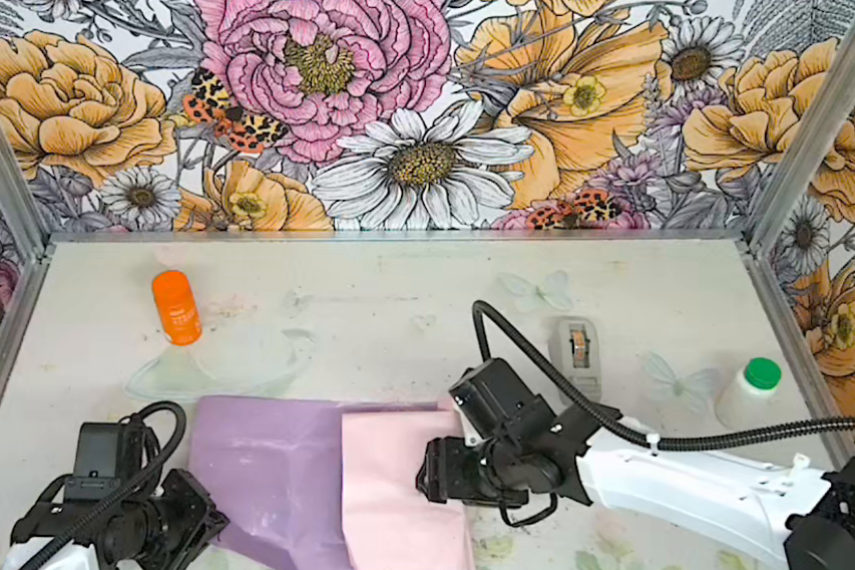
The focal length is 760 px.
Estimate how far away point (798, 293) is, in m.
1.200
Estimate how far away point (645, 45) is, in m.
1.034
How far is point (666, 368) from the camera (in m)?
1.081
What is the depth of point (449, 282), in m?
1.192
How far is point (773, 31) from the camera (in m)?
1.023
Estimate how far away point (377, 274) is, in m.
1.208
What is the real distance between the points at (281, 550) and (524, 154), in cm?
68.1
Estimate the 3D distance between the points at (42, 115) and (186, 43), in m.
0.261
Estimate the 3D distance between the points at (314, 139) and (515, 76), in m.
0.307
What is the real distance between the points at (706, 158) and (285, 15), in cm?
67.9
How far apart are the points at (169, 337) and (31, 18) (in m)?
0.461
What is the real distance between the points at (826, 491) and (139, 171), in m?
1.014
